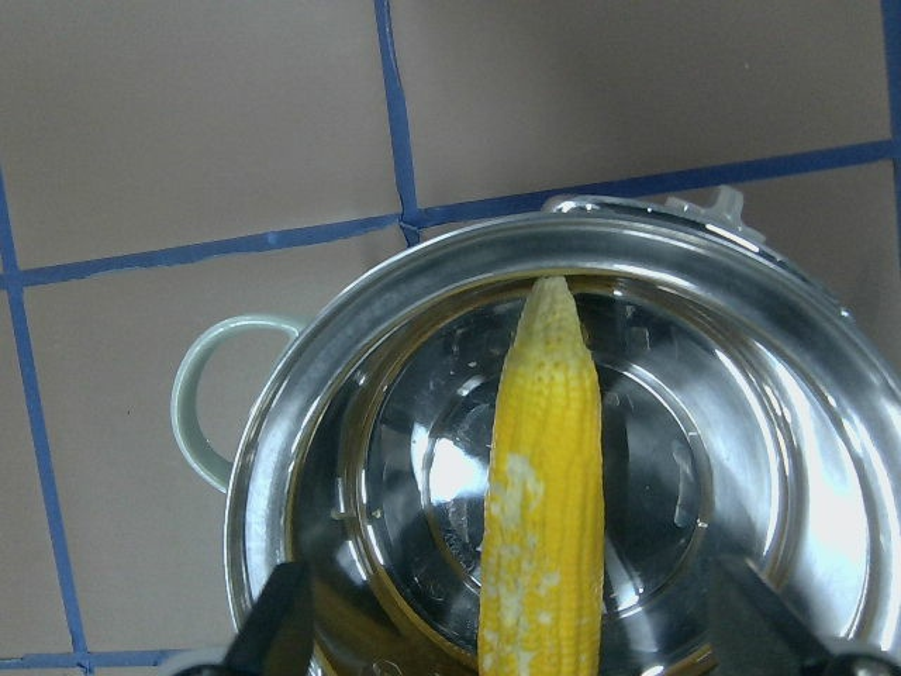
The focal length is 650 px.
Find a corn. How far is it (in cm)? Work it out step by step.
Pixel: (542, 545)
Opposite edges: (489, 475), (600, 480)
Size in pixels = √((600 − 489)² + (480 − 475)²) = 111 px
Actual size ≈ 4.2 cm
Distance = focal length × actual size / size in pixels = 650 × 4.2 / 111 = 24.6 cm
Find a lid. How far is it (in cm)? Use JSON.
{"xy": [752, 407], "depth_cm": 26.6}
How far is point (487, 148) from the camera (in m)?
0.335
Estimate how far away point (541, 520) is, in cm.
23.9
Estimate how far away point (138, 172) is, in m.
0.367
